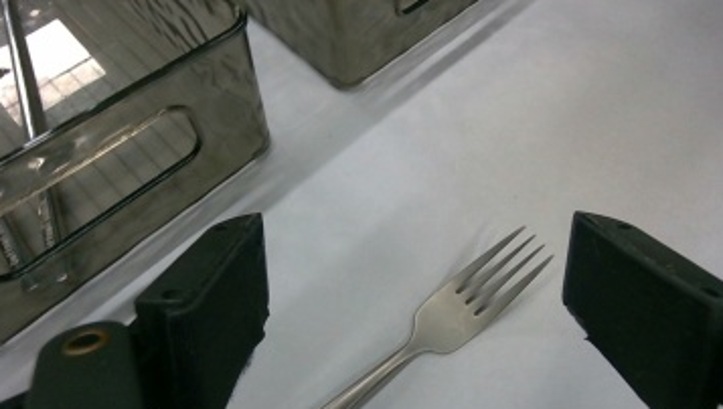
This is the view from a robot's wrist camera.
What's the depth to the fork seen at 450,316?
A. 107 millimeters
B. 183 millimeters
B
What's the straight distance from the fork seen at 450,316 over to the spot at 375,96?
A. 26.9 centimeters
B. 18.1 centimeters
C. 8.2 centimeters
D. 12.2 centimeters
D
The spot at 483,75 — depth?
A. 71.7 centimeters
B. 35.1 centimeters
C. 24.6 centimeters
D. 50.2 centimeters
C
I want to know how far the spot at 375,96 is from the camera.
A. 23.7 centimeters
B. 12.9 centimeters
A
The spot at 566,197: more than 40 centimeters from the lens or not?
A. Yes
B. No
B
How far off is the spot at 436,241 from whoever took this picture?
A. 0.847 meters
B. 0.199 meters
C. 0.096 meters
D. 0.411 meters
B
